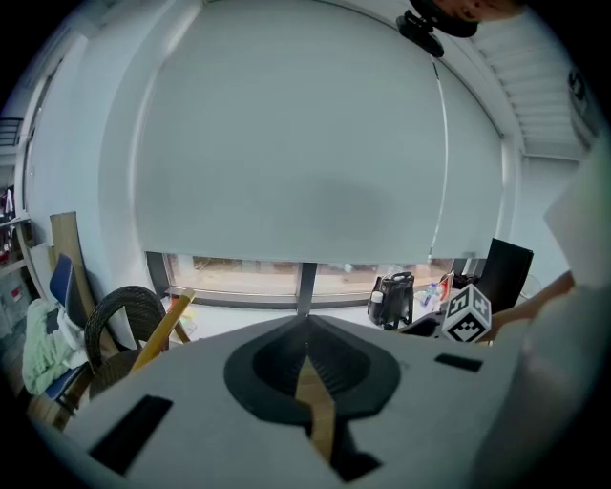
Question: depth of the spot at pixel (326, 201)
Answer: That's 60.1 centimeters.

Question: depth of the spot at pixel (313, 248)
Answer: That's 65.5 centimeters.

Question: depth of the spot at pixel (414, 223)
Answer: That's 71.6 centimeters.

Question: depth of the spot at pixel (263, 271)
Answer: That's 91.5 centimeters.

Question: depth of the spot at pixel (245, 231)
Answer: That's 58.5 centimeters.

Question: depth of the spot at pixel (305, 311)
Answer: That's 81.2 centimeters.

